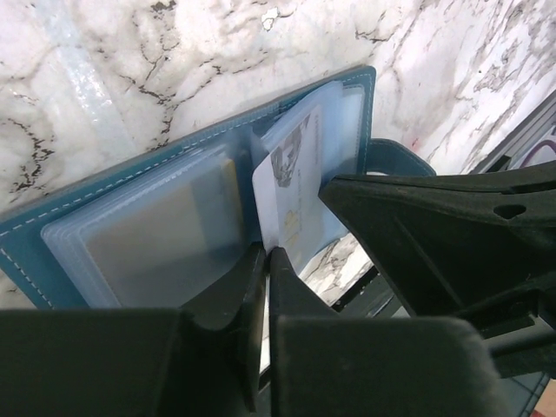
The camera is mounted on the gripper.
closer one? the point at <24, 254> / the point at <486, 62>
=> the point at <24, 254>
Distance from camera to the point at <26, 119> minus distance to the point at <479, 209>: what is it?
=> -4.1 cm
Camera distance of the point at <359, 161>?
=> 18.4 cm
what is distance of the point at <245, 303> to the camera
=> 8.4 cm
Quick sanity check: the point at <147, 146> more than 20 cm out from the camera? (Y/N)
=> N
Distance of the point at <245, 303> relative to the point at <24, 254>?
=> 6.1 cm
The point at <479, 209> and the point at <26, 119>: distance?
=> 14.1 cm
